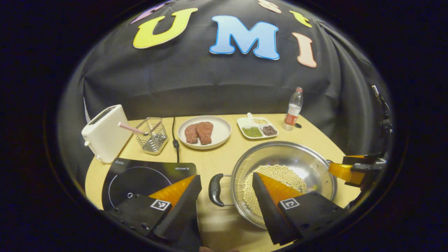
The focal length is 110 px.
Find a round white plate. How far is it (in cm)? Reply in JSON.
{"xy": [221, 131], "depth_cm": 47.7}
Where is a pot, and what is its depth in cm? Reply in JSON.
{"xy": [277, 152], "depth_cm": 28.5}
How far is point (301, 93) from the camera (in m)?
0.41
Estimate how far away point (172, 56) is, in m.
0.40
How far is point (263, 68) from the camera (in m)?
0.49
